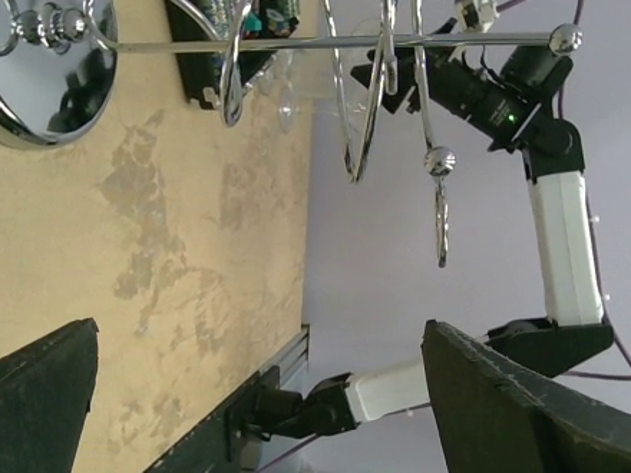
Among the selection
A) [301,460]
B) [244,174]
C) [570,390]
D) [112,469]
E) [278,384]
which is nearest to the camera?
[570,390]

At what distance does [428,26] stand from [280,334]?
1.911 feet

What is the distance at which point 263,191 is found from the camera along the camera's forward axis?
78.2cm

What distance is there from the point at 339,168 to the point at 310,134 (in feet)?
0.27

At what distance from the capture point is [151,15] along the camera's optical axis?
47.3 cm

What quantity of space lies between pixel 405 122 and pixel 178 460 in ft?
2.20

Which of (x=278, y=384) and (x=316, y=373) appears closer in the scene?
(x=278, y=384)

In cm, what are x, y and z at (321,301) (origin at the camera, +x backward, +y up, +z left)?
(-105.5, -12.3, -1.1)

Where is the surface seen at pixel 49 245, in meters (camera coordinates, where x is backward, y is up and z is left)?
(-0.371, -0.006, 0.181)

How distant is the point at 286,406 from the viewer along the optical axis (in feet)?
2.49

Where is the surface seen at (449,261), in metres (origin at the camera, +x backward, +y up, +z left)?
(-0.991, -0.044, -0.234)

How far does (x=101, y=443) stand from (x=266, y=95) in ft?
1.62

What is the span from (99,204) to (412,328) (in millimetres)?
712

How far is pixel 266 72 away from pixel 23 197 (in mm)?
468

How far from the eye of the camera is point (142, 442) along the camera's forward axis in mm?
513

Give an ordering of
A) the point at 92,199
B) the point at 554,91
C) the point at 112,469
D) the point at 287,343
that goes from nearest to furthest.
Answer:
the point at 92,199 → the point at 112,469 → the point at 554,91 → the point at 287,343

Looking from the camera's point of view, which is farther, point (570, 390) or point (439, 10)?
point (439, 10)

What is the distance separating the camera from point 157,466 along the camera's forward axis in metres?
0.54

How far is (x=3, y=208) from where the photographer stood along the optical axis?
0.33 meters

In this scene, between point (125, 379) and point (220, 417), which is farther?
point (220, 417)

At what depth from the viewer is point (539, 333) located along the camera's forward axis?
65.5 cm

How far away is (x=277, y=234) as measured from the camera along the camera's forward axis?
86.4 centimetres

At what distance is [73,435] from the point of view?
126 millimetres
